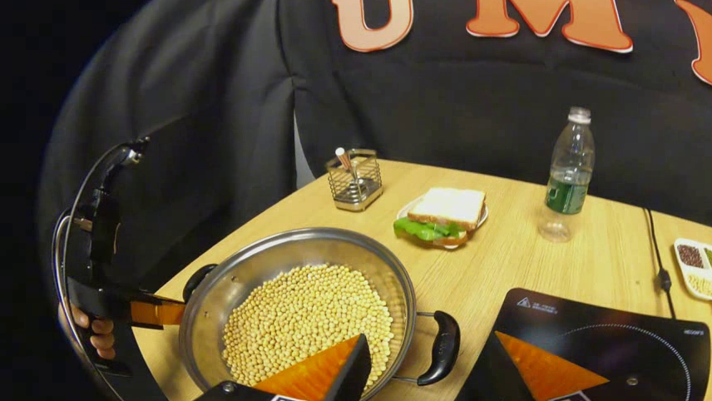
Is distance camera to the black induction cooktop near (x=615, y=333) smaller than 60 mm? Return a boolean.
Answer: false
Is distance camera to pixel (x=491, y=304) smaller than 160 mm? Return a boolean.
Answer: false
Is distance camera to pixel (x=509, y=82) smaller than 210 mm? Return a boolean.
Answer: false
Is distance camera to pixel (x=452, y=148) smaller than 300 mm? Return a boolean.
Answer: false
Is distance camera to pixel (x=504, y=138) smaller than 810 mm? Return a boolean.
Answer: true
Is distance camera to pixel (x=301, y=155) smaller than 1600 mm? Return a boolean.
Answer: true
